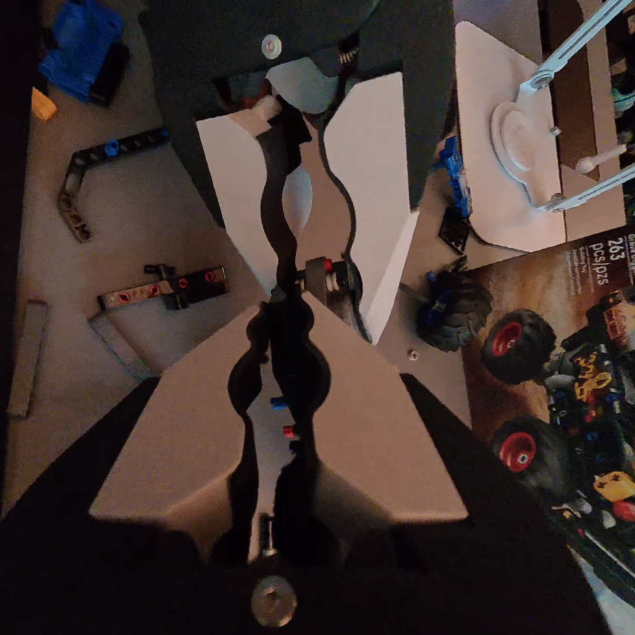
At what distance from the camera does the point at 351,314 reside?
15.8 centimetres

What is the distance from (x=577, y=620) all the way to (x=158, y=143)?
23.8 centimetres

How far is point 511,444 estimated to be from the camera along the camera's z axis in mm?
309

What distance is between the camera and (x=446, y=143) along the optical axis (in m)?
0.336

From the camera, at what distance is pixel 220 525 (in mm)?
69

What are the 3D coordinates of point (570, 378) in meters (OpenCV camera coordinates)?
(0.168, 0.042, 0.276)

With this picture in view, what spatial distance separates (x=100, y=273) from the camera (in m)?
0.191

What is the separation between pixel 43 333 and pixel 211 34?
14.8cm

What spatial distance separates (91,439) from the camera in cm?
7.1

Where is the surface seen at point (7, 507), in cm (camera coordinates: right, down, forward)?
(-13.9, 8.5, 15.3)

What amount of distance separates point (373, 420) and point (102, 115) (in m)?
0.222

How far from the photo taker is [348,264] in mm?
162

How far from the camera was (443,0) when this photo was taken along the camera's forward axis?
0.104 metres

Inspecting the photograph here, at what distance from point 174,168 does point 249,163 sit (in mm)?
110

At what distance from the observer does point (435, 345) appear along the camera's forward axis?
0.961 ft

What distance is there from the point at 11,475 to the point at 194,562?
0.163 meters

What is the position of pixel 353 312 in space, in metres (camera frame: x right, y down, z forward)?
(0.014, -0.002, 0.159)
